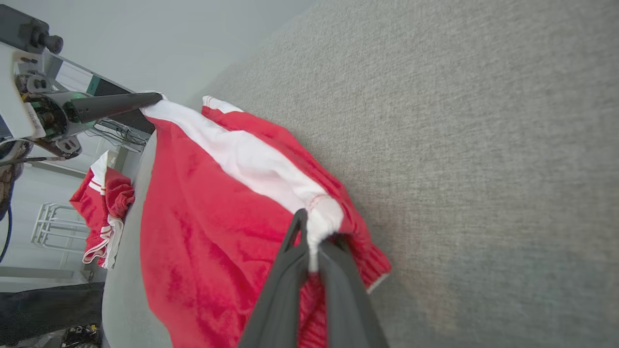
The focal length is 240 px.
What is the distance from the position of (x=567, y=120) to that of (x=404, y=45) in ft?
0.297

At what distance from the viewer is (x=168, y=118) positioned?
0.262 m

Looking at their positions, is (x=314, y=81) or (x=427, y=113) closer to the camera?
(x=427, y=113)

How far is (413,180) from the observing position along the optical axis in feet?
0.351

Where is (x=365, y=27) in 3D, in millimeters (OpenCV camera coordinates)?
(39, -116, 164)

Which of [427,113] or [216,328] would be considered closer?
[427,113]

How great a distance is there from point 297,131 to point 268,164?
4.0 centimetres

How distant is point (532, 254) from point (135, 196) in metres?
0.558

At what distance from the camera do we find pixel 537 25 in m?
0.094

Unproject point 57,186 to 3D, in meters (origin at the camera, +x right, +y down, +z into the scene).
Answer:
(-2.325, -0.059, 2.098)

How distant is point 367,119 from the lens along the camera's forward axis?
0.135 meters

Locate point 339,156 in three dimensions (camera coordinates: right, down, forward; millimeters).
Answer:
(18, -22, 140)

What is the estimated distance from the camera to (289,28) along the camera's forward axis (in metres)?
0.238

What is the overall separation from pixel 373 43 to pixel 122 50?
37.43 inches

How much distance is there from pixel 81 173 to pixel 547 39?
308.2cm

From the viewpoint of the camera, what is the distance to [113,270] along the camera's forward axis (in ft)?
1.417

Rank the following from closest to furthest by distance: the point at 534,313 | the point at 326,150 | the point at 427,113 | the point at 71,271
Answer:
the point at 534,313 < the point at 427,113 < the point at 326,150 < the point at 71,271

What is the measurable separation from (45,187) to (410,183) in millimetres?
3109

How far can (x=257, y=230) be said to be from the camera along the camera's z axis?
15.1 cm

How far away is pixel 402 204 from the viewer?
107mm

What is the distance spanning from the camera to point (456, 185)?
3.75 inches

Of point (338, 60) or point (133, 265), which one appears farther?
point (133, 265)

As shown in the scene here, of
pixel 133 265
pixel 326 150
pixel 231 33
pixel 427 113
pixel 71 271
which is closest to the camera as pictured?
pixel 427 113
